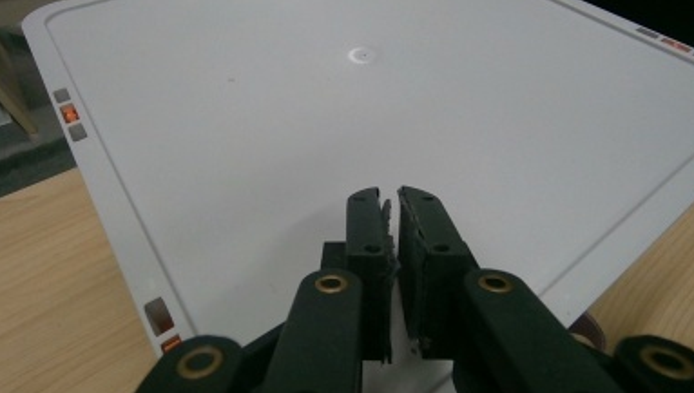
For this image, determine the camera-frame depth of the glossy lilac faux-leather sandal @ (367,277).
Can't see any glossy lilac faux-leather sandal
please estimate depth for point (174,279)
105 millimeters
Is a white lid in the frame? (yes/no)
Yes
